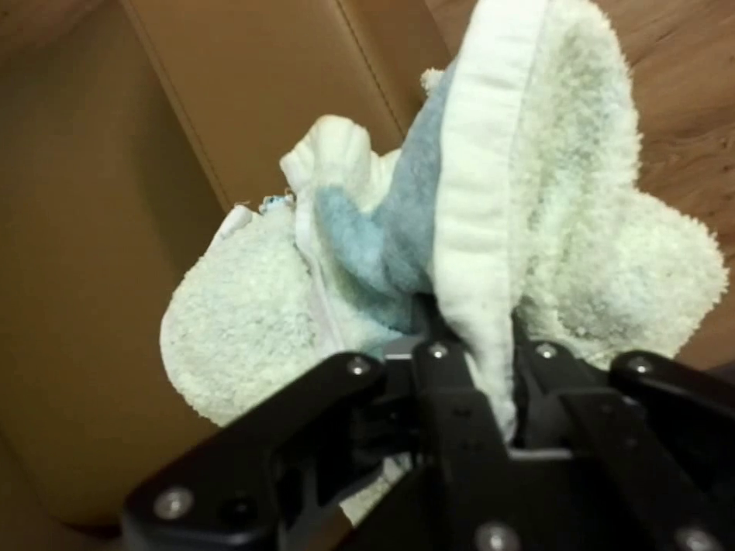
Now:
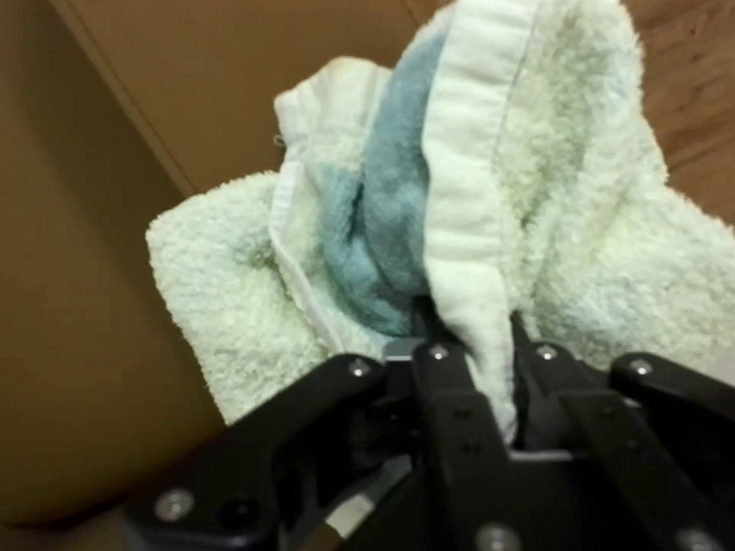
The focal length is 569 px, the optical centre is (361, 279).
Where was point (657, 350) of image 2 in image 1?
moved
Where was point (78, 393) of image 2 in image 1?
[143, 415]
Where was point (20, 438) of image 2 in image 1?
[89, 448]
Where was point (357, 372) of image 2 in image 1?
on the gripper
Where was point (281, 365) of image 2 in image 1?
hidden
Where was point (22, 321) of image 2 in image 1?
[107, 350]
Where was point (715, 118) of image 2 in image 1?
out of view
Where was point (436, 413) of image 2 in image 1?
on the gripper
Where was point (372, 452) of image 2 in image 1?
on the gripper
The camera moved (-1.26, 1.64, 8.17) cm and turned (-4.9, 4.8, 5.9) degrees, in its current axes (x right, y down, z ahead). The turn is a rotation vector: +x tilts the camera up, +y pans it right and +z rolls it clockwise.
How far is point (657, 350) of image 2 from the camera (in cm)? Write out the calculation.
In image 1: it moved, so can't triangulate
Depth by eye ~ 13.8 cm
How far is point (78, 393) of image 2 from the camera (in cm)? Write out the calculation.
In image 1: (143, 415)
Lens distortion: small
With the camera's turn undone = (143, 415) rotated by (4.9, -4.8, -5.9) degrees = (104, 393)
Parallax in x = 104 - 78 = 26 px
Pixels from centre = 104 - 361 = -257 px
Depth = (focal length * move right - pixels from centre * move ahead) / parallax = (569 * (-1.26) - (-257) * 8.17) / 26 = (-716.94 - (-2099.69)) / 26 = 1382.75 / 26 = 53.2 cm
